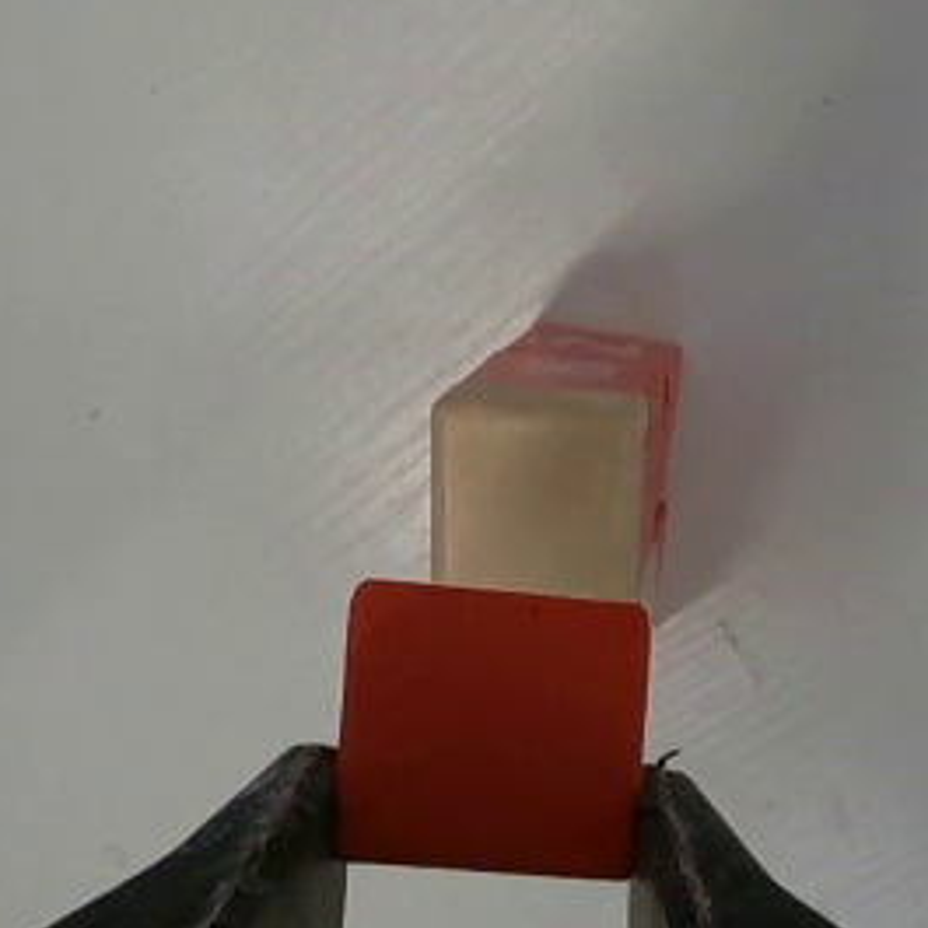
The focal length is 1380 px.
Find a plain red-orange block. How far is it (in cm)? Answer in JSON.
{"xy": [492, 705], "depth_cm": 13.4}
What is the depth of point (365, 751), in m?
0.134
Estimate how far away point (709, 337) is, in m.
0.256
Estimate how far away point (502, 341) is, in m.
0.263
